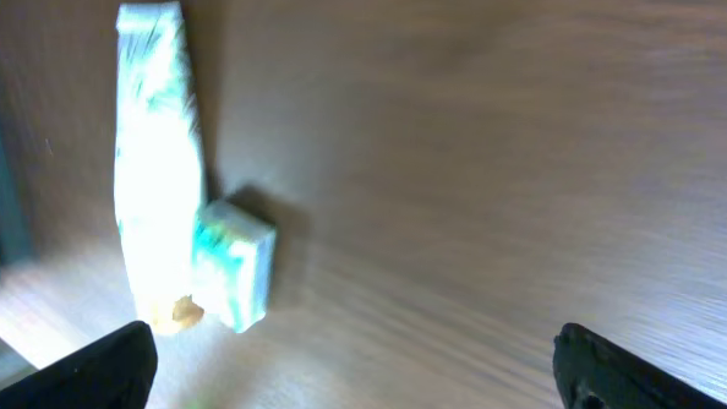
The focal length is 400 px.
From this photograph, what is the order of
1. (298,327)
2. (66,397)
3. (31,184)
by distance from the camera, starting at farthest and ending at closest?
(31,184) → (298,327) → (66,397)

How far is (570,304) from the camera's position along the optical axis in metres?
0.183

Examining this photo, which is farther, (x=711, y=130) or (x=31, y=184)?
(x=31, y=184)

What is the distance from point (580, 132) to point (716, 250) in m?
0.064

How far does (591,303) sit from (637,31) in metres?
0.111

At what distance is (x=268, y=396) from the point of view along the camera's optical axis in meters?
0.326

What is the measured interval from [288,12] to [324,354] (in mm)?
216

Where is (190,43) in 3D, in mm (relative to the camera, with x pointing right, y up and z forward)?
(-109, 101, 244)

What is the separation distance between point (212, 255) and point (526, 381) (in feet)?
0.637

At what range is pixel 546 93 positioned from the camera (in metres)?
0.160

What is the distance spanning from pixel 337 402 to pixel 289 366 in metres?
0.044

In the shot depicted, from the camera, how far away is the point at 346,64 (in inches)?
7.77

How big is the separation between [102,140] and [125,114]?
10.3cm

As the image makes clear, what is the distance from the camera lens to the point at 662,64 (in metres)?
0.140

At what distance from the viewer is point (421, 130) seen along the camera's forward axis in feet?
0.622

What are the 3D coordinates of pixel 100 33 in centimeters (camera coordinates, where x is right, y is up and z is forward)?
(-19.5, 12.7, 28.3)

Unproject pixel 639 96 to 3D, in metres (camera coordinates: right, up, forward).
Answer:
(0.100, 0.039, 0.146)

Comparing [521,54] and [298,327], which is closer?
[521,54]

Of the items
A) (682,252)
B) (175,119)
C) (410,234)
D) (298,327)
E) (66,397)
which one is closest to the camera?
(66,397)

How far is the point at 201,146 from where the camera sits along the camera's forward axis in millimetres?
268

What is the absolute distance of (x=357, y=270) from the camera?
0.776 ft

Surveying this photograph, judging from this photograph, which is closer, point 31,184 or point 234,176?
point 234,176

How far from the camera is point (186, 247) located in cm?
27.6
